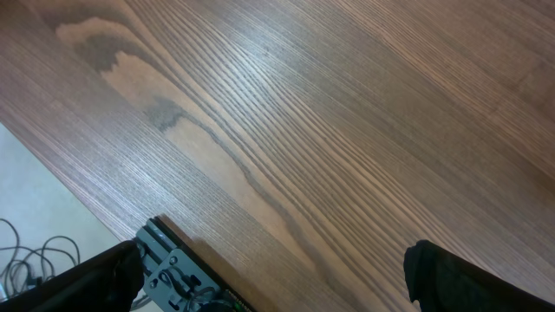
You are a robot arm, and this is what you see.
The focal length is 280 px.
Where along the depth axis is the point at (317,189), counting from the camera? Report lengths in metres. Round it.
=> 0.35 metres, roughly.
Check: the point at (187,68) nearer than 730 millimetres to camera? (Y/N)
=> Y
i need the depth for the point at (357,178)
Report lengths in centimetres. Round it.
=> The camera is 34 centimetres from the point at (357,178).
